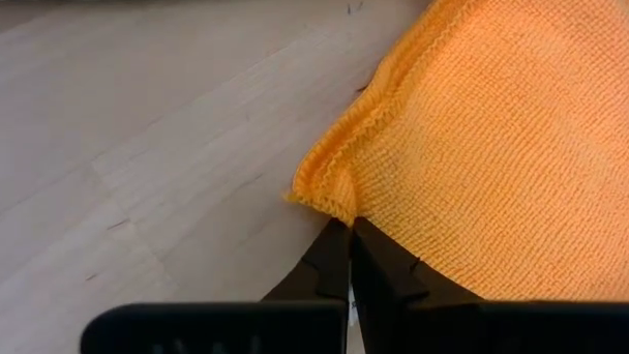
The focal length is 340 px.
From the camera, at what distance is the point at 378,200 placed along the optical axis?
0.104 m

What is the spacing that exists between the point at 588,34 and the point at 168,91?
0.152 m

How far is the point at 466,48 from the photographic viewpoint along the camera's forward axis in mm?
117

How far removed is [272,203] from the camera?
0.340 ft

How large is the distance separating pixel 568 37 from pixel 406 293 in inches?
4.89

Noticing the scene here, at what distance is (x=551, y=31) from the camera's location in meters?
0.123

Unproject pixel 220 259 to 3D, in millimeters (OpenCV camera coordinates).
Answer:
(-28, 24, 99)

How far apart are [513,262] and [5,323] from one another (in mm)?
148

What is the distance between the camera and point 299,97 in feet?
0.359

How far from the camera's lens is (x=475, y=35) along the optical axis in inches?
4.65

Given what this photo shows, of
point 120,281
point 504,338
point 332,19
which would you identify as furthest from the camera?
point 332,19

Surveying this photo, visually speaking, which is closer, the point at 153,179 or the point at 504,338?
the point at 504,338

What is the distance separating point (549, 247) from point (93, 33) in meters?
0.161

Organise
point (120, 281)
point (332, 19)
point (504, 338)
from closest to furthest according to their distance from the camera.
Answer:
point (504, 338) → point (120, 281) → point (332, 19)

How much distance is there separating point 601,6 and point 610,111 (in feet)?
0.133

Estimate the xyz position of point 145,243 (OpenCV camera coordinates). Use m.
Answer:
(-0.049, 0.019, 0.096)

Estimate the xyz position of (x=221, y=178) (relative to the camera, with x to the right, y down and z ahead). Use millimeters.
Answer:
(-28, 0, 102)

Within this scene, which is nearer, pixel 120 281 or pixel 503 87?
pixel 120 281

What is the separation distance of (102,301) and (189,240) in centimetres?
2.8

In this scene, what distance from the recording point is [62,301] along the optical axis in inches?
3.58

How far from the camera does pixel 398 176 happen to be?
105mm

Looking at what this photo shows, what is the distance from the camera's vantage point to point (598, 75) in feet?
0.403
